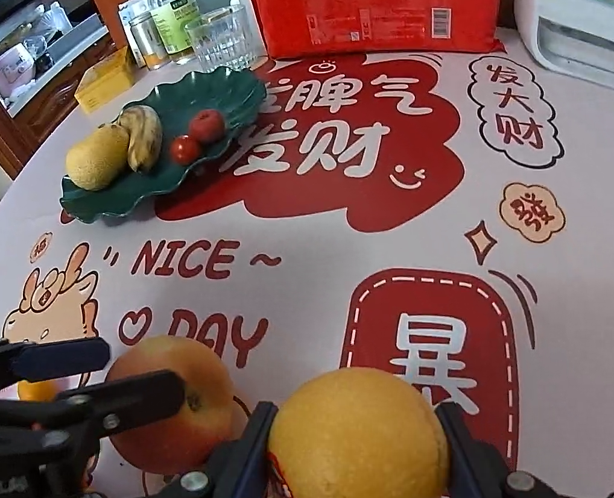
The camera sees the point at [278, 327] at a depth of 0.211 m.
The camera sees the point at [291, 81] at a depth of 0.397 m.
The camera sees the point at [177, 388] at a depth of 0.132 m.
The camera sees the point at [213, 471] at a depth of 0.078 m.
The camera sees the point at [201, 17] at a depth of 0.500 m.
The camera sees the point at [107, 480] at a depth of 0.174 m.
